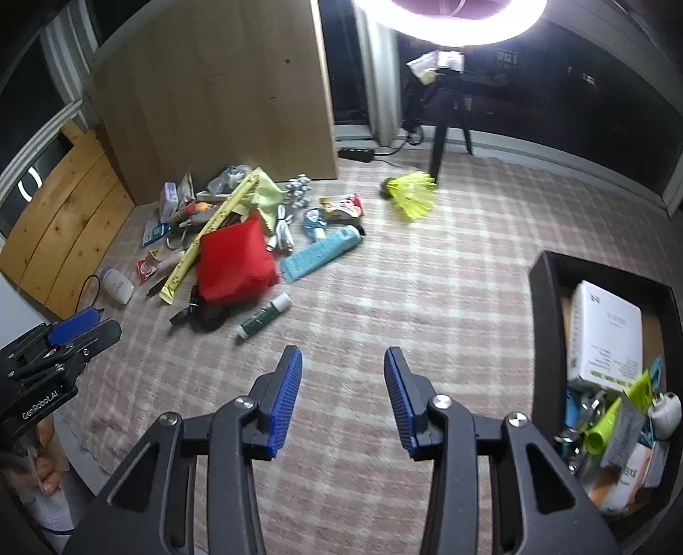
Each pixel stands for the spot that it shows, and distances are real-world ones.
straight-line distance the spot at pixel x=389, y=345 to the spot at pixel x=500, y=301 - 0.138 m
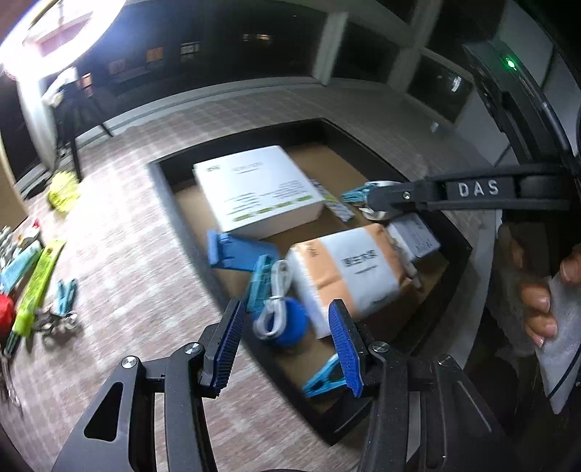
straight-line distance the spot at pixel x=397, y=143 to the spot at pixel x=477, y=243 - 0.325 m
